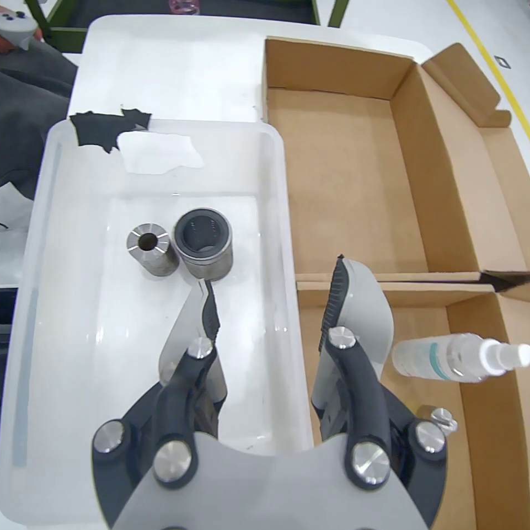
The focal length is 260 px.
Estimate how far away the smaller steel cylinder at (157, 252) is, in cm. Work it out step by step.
True size ≈ 5.7 cm
Edge pixels: (133, 228), (175, 270)
Size in pixels = sqrt((175 - 133)^2 + (270 - 228)^2) = 59 px
Depth = focal length * true size / size in pixels = 260 * 5.7 / 59 = 25.1 cm
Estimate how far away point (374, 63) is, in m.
0.348
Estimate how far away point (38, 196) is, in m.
0.192
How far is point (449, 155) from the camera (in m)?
0.303
